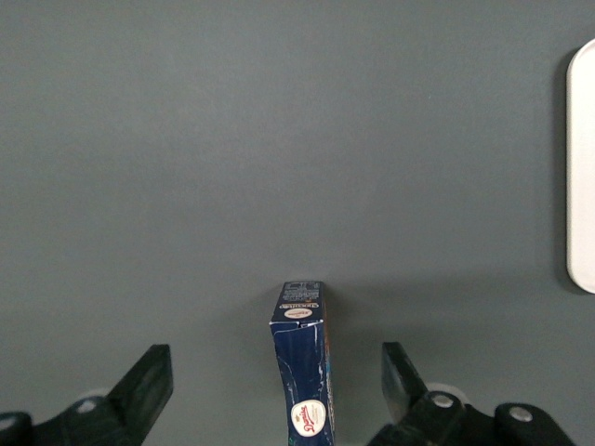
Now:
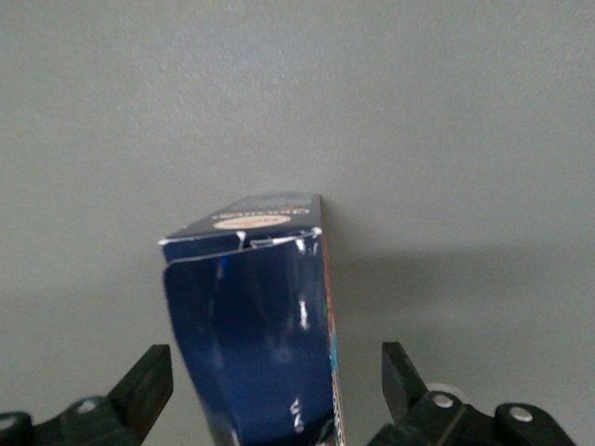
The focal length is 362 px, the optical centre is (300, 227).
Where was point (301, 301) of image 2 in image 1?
moved
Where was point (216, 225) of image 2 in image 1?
moved
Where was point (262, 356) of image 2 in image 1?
moved
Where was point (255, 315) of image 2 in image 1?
moved
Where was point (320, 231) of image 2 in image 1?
moved
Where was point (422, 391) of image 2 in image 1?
on the gripper
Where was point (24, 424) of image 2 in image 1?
on the gripper
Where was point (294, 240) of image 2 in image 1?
moved
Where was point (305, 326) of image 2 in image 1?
moved
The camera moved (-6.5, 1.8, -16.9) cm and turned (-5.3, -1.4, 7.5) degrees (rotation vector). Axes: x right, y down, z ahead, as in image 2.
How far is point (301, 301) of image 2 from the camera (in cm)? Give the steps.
In image 1: it moved, so can't triangulate
Depth by eye ≈ 10.8 cm
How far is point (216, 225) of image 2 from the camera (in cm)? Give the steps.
In image 1: it moved, so can't triangulate
Depth by eye ≈ 12.4 cm
